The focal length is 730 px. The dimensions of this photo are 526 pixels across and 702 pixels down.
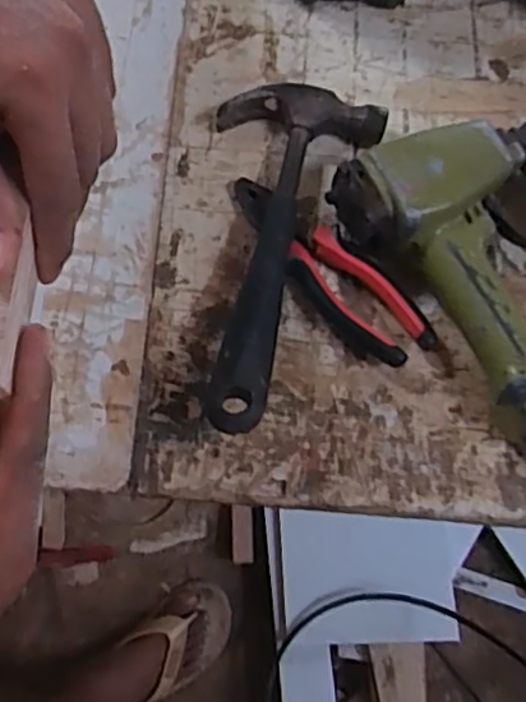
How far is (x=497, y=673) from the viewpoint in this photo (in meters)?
1.156

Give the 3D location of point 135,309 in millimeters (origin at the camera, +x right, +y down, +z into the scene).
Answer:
(-82, -27, 463)

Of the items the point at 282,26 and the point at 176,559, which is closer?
the point at 282,26

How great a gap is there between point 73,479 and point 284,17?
368 millimetres

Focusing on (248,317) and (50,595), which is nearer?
(248,317)

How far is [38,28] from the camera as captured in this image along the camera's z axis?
25.1cm

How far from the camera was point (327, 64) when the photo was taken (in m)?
0.531

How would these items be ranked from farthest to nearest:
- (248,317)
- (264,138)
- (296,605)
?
(296,605) > (264,138) > (248,317)

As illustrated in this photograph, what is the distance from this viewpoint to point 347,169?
17.66 inches

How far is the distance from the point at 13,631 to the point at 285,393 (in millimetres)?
878

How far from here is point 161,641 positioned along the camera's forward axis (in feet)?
3.531

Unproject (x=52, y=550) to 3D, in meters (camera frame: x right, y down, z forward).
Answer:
(-0.331, 0.312, 1.151)

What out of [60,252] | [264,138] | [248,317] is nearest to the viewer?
[60,252]

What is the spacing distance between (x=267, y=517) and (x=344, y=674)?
0.244 metres

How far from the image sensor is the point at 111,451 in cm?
43.7

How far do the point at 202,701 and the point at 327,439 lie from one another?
849 millimetres

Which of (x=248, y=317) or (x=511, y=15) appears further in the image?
(x=511, y=15)

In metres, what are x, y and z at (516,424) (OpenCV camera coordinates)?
(0.150, 0.043, 0.455)

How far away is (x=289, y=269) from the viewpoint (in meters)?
0.471

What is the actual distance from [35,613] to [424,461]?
0.882m

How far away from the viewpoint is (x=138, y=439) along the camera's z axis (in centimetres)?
44.5

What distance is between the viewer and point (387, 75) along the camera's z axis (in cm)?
53.0

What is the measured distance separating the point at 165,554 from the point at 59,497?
0.194m
